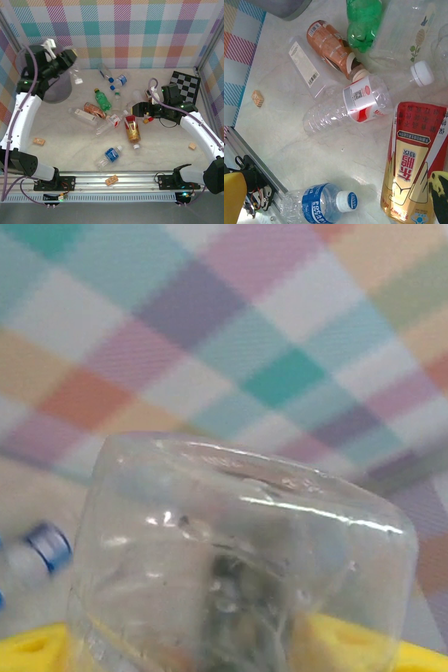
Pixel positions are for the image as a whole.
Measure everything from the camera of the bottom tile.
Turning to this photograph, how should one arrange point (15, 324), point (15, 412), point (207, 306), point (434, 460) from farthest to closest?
point (434, 460), point (15, 412), point (207, 306), point (15, 324)

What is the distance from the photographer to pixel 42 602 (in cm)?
51.5

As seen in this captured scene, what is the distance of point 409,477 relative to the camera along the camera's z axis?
2.823 ft

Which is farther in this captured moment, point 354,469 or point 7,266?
point 354,469

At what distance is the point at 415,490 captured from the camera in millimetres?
875

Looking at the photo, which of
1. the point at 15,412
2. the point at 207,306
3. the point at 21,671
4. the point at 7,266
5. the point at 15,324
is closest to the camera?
the point at 21,671

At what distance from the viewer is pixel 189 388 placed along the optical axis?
0.58m

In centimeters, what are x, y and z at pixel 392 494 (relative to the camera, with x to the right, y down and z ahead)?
(30.7, 8.6, 89.5)

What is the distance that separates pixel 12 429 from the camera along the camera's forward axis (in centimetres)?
56.1

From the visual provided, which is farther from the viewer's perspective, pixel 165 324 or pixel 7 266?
pixel 165 324

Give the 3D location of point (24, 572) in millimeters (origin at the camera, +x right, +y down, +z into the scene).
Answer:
(-209, 131, 475)

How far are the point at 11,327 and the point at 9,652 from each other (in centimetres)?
43.6

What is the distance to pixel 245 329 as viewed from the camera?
20.40 inches

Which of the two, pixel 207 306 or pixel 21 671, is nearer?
pixel 21 671

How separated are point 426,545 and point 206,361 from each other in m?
0.54

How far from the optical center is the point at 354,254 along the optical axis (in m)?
0.47

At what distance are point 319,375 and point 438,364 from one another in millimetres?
168

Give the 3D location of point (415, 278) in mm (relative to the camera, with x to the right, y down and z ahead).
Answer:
(197, -175, 514)

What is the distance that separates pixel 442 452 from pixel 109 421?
0.57m

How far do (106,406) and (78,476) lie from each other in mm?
148

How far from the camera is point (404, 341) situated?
23.42 inches

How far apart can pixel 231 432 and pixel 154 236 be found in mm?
325

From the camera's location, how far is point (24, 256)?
388 millimetres
